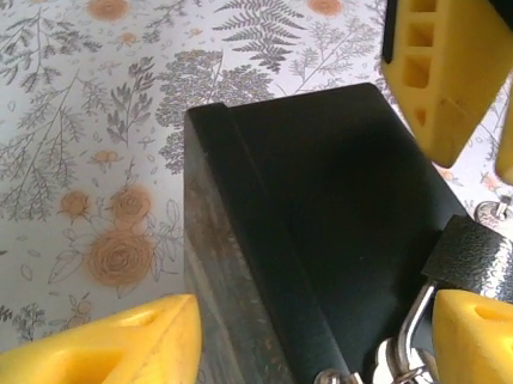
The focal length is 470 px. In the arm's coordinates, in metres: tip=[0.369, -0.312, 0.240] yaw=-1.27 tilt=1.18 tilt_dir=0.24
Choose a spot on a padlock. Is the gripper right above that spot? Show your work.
Padlock: at (481, 261)
Where the gripper would land: (294, 375)
Gap right in the image ≈ 0.057 m
Gap up in the image ≈ 0.032 m
Image right, in the arm's axes = (cos(yaw), sin(yaw)) = (cos(-1.27), sin(-1.27)) = (0.296, -0.955)
Image up, in the arm's axes = (-sin(yaw), cos(yaw)) = (0.955, 0.296)
Move = gap right · image right + gap up · image up = 0.057 · (0.296, -0.955) + 0.032 · (0.955, 0.296) = (0.047, -0.045) m
Goal = tip + move = (0.369, -0.312) + (0.047, -0.045) = (0.416, -0.357) m
Length of the move = √(0.047² + (-0.045)²) = 0.065 m
Lined up (within 0.02 m)? 0.065 ≥ 0.02, so no
